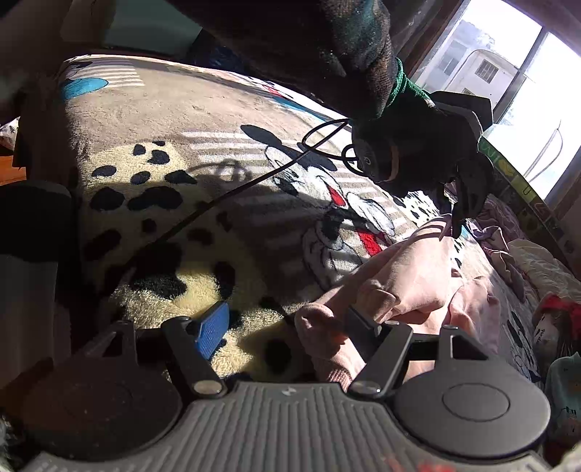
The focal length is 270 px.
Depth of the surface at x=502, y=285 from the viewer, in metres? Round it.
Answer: approximately 0.55 metres
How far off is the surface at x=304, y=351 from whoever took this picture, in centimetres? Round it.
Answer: approximately 16 centimetres
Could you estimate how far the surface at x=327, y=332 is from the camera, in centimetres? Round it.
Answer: approximately 15 centimetres
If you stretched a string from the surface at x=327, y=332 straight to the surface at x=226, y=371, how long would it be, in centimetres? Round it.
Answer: approximately 6 centimetres
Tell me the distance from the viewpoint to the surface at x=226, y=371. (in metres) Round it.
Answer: approximately 0.13 metres
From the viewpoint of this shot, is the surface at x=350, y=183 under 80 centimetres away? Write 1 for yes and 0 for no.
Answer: 1
